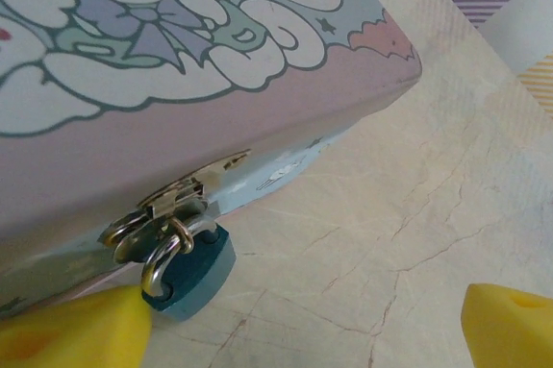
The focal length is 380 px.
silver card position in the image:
silver card not visible
hasp position in the image:
column 183, row 194
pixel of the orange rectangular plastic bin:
not in the image
